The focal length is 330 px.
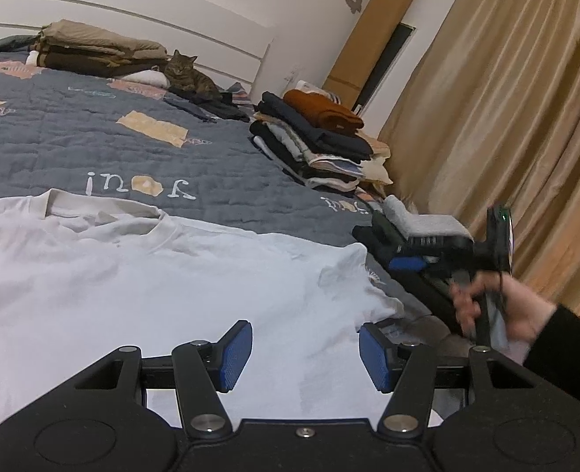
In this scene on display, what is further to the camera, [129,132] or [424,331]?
[129,132]

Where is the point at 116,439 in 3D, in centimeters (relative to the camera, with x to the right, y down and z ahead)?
(-3.6, 4.0, 5.0)

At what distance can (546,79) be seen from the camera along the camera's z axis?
1108mm

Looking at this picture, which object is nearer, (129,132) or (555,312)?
(555,312)

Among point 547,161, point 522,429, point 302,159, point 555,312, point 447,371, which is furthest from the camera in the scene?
point 547,161

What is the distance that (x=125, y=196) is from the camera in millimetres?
457

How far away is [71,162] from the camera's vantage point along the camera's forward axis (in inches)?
17.97

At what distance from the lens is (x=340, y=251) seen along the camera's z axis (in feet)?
1.868

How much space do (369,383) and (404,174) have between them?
1.616 meters

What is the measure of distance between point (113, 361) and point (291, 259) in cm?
40.6

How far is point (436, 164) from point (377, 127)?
51.5cm

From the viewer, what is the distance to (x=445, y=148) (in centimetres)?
154.4

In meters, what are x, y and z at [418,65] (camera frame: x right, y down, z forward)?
(0.763, -1.039, 1.699)

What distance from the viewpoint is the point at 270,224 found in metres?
0.597

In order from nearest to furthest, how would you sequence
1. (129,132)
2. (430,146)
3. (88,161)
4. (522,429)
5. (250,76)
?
(522,429) < (88,161) < (129,132) < (430,146) < (250,76)

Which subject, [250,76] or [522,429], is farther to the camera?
[250,76]

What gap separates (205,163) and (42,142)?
0.370 m

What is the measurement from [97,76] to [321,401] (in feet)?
4.679

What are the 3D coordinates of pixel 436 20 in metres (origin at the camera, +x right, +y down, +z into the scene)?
(0.909, -1.391, 1.622)

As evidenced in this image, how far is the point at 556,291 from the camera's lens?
1.085 m

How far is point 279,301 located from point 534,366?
318mm

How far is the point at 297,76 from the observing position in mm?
2068

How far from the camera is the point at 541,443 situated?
0.134 ft
